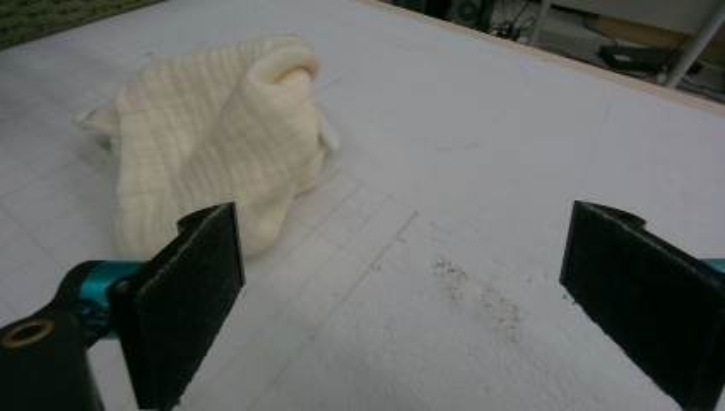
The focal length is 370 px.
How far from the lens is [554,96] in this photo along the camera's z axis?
322mm

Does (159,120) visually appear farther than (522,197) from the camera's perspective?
No

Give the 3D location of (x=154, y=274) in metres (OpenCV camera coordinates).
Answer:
(-0.035, 0.012, 0.062)

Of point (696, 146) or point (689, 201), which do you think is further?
point (696, 146)

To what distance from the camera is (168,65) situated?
195 mm

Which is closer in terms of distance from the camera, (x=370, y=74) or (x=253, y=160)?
(x=253, y=160)

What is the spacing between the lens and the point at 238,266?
95 mm

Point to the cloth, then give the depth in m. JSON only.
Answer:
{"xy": [223, 137], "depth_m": 0.176}

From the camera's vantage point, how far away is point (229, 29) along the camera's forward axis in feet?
1.262

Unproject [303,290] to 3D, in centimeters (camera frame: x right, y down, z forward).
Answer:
(-2.9, 4.1, 18.1)

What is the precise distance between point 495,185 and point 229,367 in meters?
0.183

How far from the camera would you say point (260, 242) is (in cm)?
18.6

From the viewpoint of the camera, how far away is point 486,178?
0.801 ft

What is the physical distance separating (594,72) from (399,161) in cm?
24.9

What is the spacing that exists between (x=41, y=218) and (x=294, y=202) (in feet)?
0.452

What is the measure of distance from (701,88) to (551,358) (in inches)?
89.07

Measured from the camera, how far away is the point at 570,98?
12.69 inches

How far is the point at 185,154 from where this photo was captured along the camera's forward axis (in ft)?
0.629
